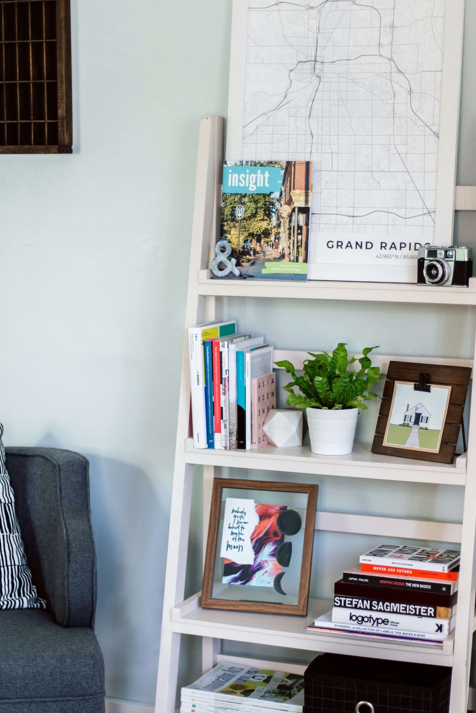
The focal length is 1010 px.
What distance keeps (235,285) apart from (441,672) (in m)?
0.94

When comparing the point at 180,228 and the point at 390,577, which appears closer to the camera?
the point at 390,577

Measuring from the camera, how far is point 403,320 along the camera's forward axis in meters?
2.32

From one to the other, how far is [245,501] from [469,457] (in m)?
0.55

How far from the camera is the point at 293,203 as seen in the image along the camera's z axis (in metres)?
2.25

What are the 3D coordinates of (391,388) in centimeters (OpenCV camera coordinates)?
(34, 7, 223)

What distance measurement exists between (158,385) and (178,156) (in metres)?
0.56

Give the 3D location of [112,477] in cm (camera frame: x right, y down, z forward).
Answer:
(-32, 31, 258)

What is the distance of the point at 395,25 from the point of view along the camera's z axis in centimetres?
223

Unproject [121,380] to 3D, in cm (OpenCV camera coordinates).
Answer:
(-29, 6, 255)

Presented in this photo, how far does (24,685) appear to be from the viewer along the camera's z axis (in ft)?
6.48

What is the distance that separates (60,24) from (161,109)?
1.05 ft

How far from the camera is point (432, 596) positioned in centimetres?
203

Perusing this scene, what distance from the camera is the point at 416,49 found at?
221cm

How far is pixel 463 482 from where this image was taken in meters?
2.03

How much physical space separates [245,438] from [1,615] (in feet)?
2.25

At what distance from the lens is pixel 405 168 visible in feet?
7.30

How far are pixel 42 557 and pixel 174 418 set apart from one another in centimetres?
46

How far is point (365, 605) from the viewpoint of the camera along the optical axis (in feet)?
6.84

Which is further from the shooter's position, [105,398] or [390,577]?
[105,398]
